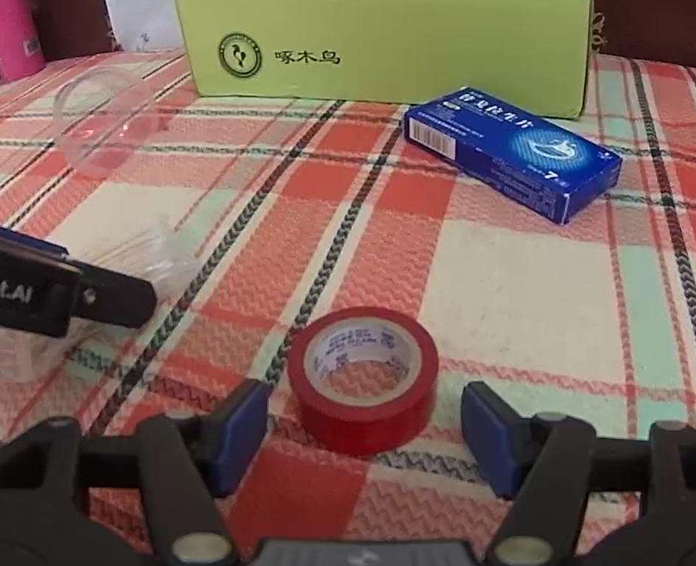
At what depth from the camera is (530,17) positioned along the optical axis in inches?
10.75

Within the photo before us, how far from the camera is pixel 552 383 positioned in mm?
175

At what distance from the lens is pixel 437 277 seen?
0.219 m

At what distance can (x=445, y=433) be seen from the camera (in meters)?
0.165

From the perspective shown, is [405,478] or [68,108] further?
[68,108]

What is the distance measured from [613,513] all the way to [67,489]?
133 mm

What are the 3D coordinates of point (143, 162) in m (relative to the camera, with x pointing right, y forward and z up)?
(-0.127, 0.320, 0.074)

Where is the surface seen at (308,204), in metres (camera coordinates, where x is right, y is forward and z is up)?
(-0.019, 0.264, 0.038)

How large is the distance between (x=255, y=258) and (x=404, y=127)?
0.122 metres

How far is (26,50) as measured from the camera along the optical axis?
0.550m

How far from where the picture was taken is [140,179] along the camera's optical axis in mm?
305

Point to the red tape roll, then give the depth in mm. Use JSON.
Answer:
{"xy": [363, 377], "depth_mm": 183}

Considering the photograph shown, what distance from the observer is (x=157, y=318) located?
0.212m

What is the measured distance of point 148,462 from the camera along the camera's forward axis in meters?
0.078

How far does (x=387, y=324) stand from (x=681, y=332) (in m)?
0.115

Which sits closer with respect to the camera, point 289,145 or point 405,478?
point 405,478

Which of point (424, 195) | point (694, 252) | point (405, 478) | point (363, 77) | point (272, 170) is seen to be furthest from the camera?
point (363, 77)

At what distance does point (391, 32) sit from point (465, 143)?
9.9 centimetres
